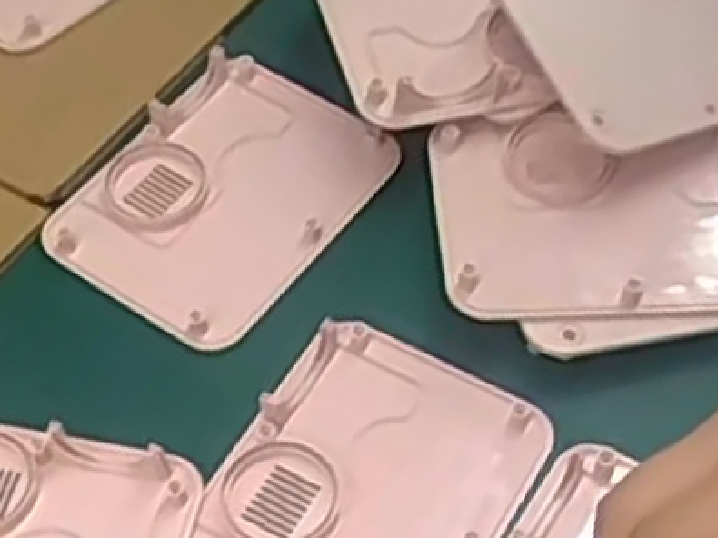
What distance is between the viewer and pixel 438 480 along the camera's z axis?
1.539 feet

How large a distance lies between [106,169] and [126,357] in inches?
3.27

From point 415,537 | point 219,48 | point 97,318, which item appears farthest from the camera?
point 219,48

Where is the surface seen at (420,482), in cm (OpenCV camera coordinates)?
(2.2, 7.5, 46.9)

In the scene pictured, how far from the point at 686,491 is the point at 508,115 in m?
0.26

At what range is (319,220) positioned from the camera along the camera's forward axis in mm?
534

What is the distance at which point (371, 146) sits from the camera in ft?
1.81

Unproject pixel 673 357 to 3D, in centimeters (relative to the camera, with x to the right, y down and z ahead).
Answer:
(11.5, 3.2, 48.8)

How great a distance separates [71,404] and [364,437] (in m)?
0.12

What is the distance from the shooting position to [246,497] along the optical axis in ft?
1.52

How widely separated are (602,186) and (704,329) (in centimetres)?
6.8

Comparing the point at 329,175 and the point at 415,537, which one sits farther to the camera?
the point at 329,175

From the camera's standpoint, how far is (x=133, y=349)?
513 mm

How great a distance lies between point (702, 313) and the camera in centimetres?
48.7

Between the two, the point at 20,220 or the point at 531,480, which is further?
the point at 20,220

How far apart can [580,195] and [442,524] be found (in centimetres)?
14.2

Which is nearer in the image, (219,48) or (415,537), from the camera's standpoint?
(415,537)

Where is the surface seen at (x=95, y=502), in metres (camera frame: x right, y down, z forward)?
(-0.090, 0.080, 0.460)

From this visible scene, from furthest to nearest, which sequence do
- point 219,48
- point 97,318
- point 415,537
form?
point 219,48, point 97,318, point 415,537

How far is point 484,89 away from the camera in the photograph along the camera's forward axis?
52.3 cm

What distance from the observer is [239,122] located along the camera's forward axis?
564 mm

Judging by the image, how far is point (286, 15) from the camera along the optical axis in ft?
1.84

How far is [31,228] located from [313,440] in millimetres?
150
